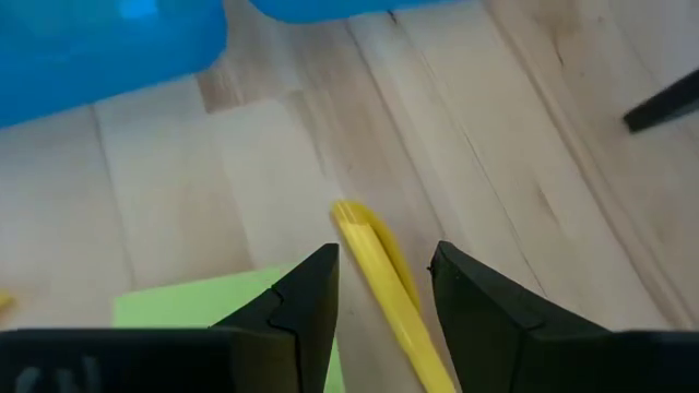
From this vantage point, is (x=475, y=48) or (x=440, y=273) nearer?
(x=440, y=273)

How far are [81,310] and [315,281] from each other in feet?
0.351

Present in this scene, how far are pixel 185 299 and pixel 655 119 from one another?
22.7 centimetres

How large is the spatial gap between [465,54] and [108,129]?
17.4 cm

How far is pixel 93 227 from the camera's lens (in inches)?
5.38

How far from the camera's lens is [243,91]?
0.533 ft

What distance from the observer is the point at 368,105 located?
0.547 feet

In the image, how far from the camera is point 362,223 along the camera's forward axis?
0.147 meters

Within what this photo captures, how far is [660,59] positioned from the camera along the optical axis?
19.6 centimetres

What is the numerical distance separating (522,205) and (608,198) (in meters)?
0.045

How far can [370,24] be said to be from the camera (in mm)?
182

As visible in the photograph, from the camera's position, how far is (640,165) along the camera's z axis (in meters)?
0.172

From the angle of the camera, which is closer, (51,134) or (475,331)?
(475,331)

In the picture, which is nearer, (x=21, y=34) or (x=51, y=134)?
(x=21, y=34)

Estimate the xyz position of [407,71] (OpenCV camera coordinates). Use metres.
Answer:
(0.027, -0.063, 0.175)

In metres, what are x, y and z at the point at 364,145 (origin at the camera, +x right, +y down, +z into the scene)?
(0.004, -0.023, 0.160)

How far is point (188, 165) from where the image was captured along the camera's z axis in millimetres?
149

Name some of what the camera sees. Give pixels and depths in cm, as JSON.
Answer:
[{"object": "yellow pencil", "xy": [382, 274], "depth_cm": 13.8}, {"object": "green sticky notes", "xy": [209, 300], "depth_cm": 13.0}]
